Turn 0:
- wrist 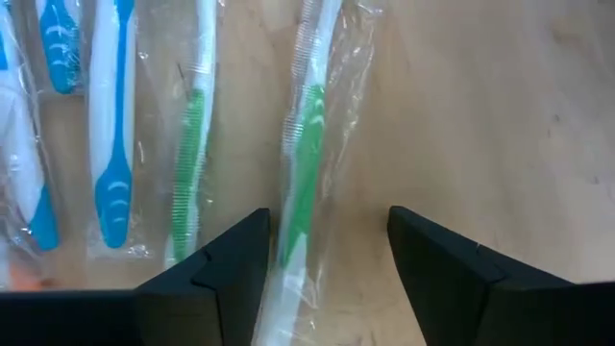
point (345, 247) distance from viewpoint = 10.7 centimeters
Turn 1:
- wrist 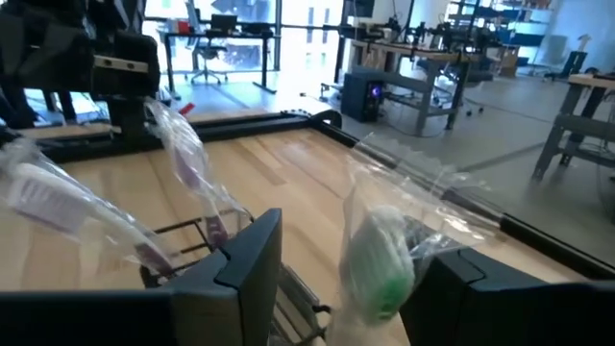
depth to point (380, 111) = 362.1 centimeters
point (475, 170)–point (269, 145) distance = 252.2 centimeters
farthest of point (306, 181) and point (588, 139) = point (588, 139)
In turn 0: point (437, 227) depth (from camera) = 8.8 centimeters
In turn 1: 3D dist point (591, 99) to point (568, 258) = 270.4 centimeters
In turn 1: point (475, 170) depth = 262.9 centimeters
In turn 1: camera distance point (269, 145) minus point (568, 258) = 25.4 centimeters
